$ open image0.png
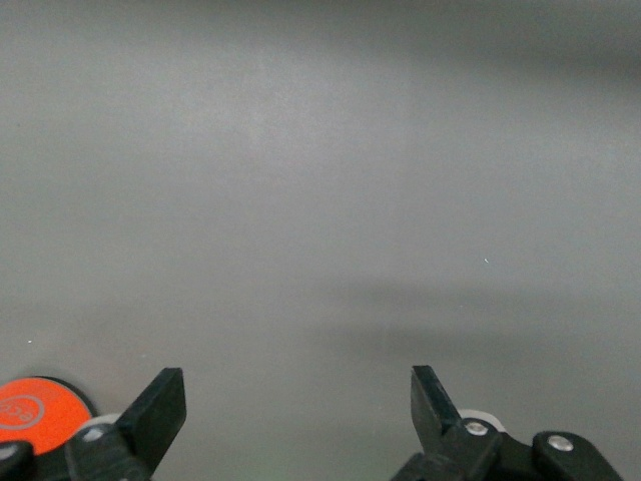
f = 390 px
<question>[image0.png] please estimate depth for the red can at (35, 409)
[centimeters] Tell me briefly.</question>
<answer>Somewhere near 56.1 cm.</answer>
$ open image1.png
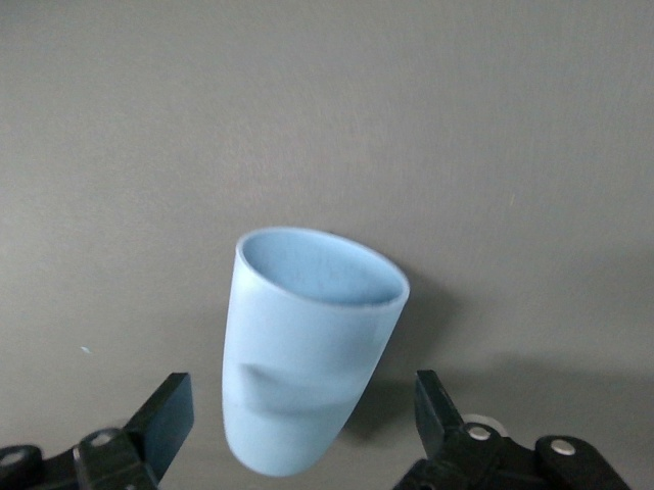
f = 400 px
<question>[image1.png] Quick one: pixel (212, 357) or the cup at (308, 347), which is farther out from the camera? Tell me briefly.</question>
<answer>Pixel (212, 357), I'd say.</answer>
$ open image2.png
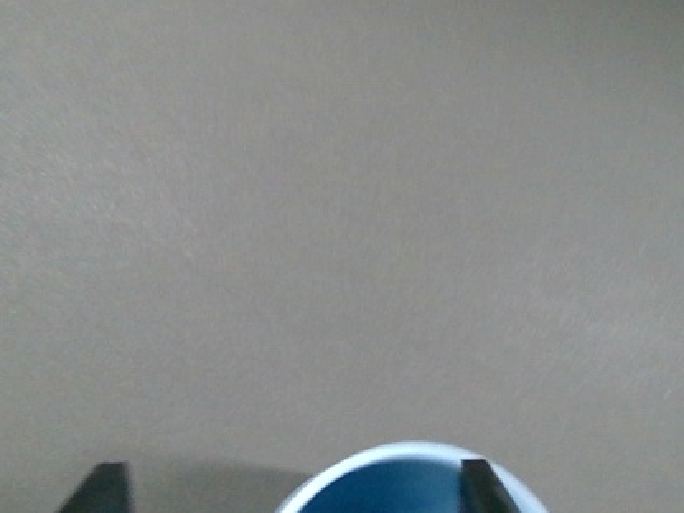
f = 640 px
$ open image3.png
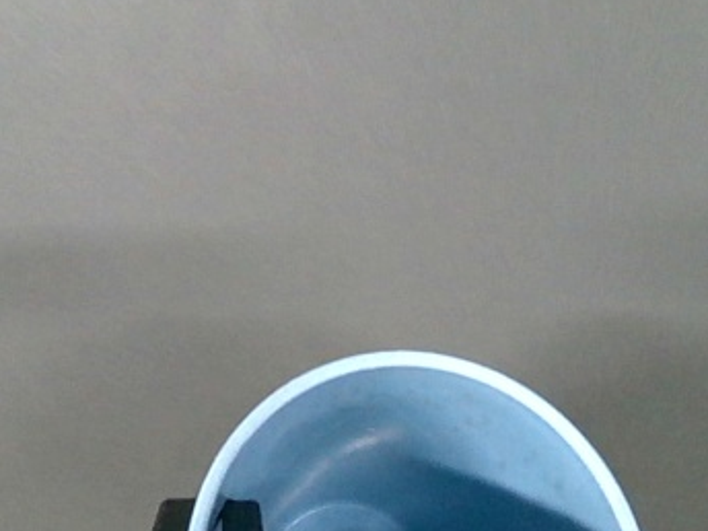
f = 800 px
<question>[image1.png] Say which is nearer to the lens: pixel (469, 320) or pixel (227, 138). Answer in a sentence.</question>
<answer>That's pixel (469, 320).</answer>
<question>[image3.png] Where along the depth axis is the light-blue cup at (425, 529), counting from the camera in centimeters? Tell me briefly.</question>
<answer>Close to 19.7 cm.</answer>
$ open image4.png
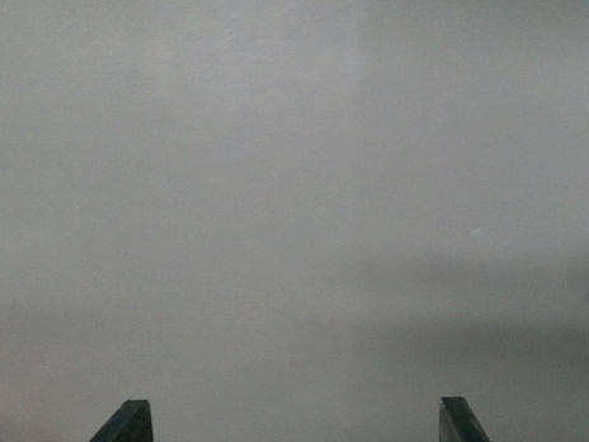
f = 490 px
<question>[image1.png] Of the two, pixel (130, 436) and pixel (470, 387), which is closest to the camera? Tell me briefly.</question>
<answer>Pixel (130, 436), it seems.</answer>
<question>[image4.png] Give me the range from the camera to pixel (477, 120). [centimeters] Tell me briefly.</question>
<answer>About 51.5 cm from the camera.</answer>
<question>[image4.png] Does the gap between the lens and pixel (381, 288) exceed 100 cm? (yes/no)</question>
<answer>no</answer>
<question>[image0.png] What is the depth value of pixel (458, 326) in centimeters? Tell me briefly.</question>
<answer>Maybe 59.0 cm.</answer>
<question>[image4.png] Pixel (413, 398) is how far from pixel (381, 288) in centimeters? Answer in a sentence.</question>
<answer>I get 14.4 cm.</answer>
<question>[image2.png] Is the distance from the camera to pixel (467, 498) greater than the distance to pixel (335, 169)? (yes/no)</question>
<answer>no</answer>
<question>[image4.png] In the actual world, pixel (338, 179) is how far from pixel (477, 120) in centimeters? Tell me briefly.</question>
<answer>About 16.1 cm.</answer>
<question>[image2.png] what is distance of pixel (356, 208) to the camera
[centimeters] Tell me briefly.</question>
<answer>27.0 cm or so.</answer>
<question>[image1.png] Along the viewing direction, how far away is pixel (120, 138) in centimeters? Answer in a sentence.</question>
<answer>I'd say 28.1 cm.</answer>
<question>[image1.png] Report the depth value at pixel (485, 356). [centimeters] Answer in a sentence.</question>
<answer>Its depth is about 19.3 cm.</answer>
